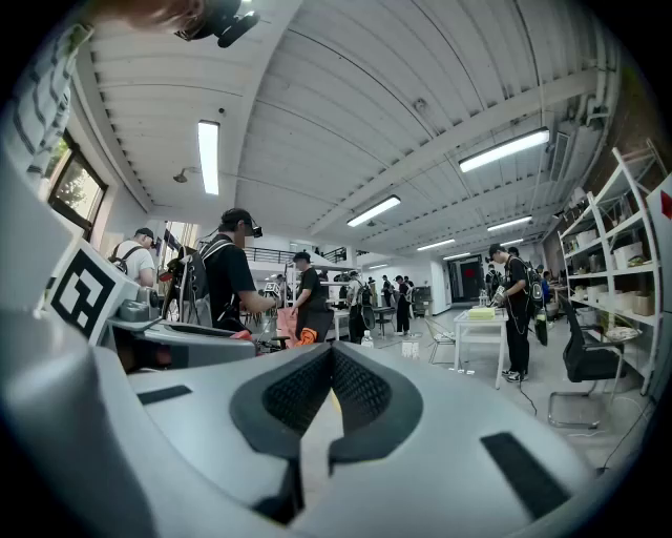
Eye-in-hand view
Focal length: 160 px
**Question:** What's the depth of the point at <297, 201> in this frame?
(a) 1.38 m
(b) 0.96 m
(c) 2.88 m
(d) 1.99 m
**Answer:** c

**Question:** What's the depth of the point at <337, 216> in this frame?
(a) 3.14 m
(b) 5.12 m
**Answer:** a

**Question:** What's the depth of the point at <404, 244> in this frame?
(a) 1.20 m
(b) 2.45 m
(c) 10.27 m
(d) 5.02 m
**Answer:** d

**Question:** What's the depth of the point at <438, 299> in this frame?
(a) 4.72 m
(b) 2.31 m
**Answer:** a

